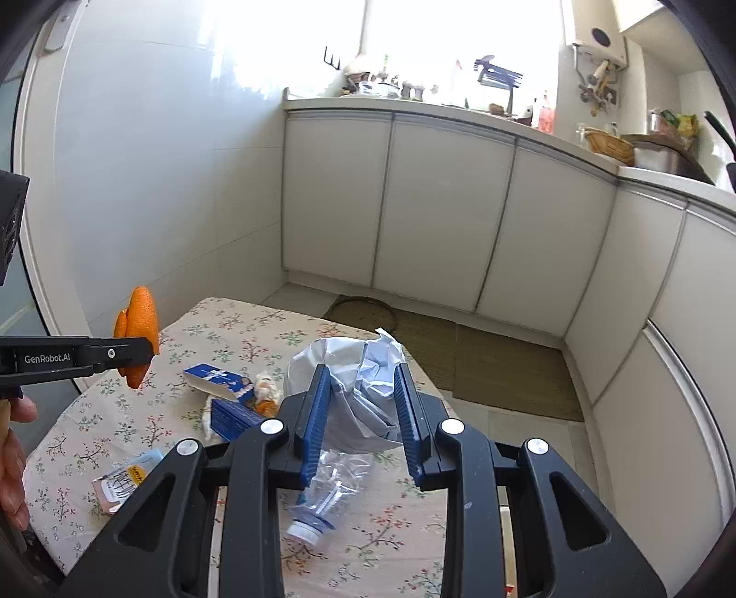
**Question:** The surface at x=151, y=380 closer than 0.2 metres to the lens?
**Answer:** no

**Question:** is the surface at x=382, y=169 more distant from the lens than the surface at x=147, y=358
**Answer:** yes

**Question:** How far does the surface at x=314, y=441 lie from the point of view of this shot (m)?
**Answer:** 0.079 metres

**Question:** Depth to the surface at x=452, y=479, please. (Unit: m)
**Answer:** 0.064 metres

